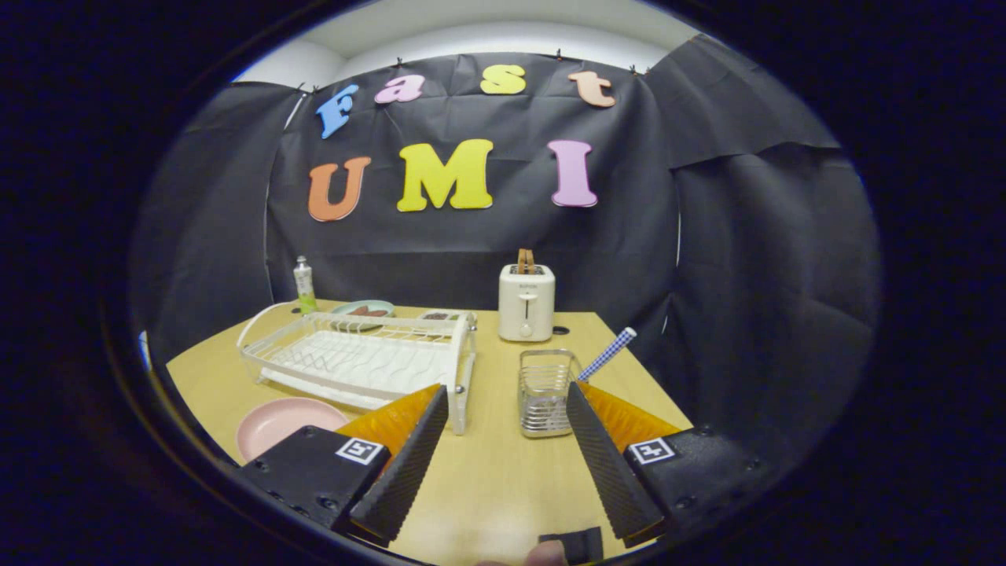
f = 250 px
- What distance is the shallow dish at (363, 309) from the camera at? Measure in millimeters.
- roughly 684 mm
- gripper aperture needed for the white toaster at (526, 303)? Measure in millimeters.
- roughly 113 mm
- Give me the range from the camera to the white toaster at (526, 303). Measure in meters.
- roughly 0.504 m
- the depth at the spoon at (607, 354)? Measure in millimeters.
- roughly 223 mm
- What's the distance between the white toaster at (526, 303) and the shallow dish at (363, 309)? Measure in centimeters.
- roughly 51.9 cm
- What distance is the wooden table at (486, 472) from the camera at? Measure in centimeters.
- roughly 19.5 cm
